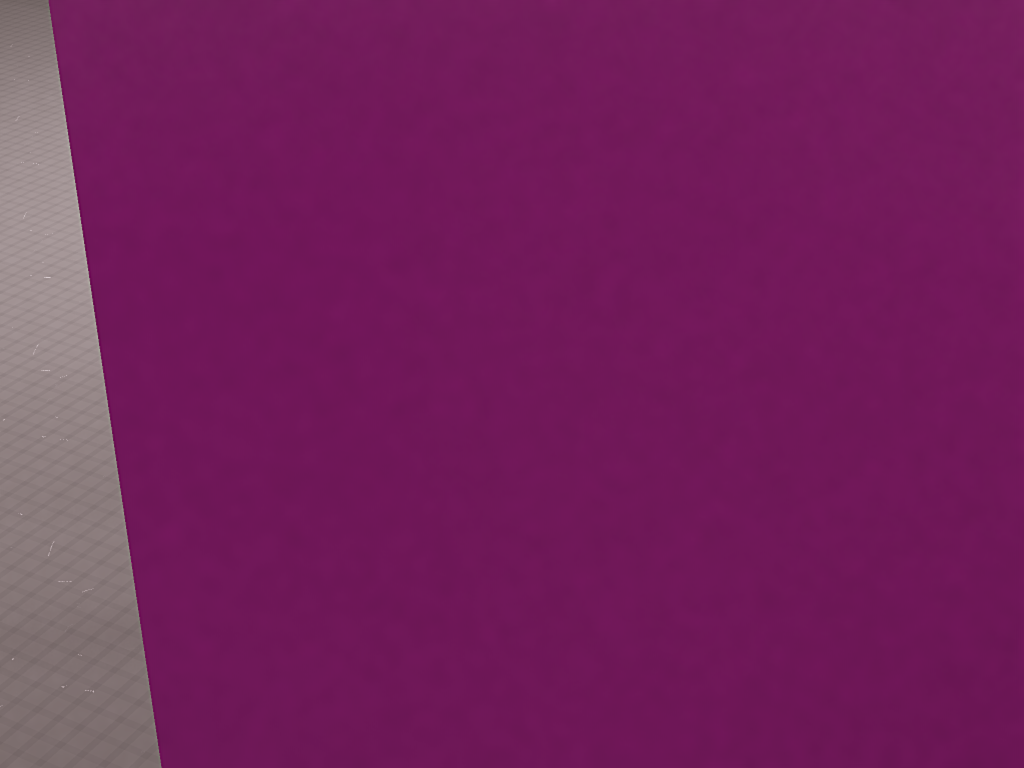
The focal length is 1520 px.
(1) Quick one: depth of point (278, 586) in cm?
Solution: around 32.5 cm
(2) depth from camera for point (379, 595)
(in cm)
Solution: around 31.7 cm
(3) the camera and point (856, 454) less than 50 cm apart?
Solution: yes
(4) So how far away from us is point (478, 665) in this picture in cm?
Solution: around 31.8 cm
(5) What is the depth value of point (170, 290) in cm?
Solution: around 29.6 cm
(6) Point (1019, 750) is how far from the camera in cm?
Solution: around 28.6 cm
